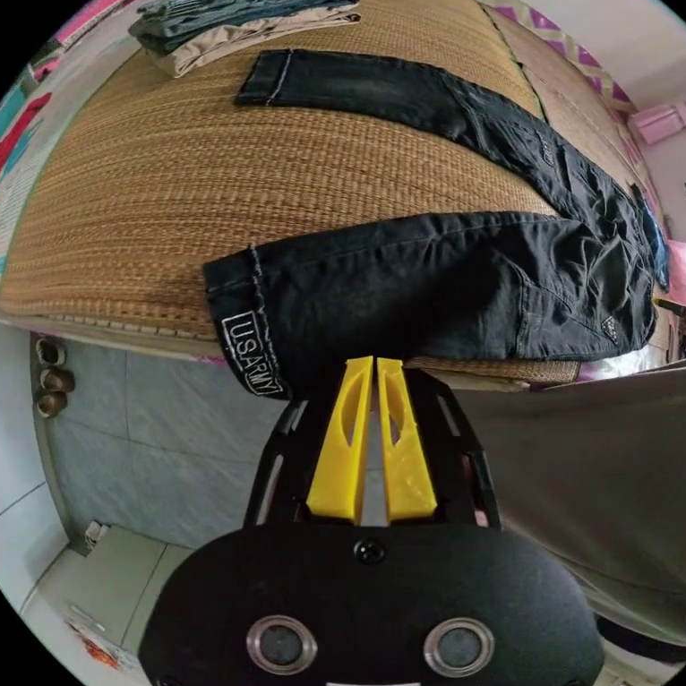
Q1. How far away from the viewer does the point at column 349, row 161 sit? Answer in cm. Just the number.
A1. 35.1

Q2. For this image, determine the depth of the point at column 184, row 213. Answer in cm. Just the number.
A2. 31.2

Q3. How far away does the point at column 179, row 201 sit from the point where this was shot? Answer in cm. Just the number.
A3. 31.0

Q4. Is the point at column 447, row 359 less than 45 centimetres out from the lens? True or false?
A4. true

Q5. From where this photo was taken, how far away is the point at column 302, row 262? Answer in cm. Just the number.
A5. 31.0

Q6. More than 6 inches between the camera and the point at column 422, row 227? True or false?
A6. true

